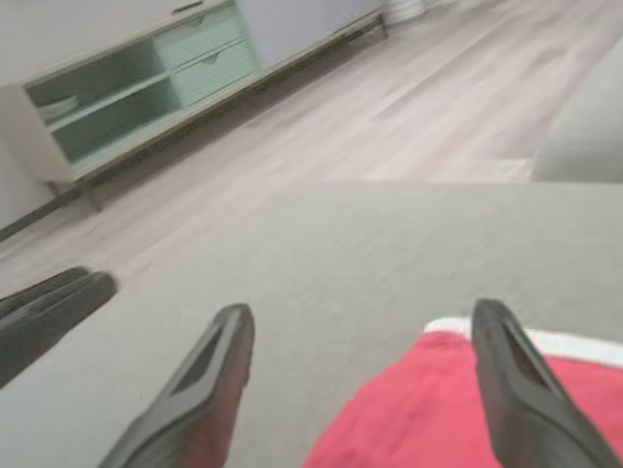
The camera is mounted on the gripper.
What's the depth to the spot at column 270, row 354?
about 32.4cm

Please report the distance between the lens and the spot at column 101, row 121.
about 220.0cm

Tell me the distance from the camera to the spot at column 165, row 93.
about 234.8cm

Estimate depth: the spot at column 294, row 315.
about 35.2cm

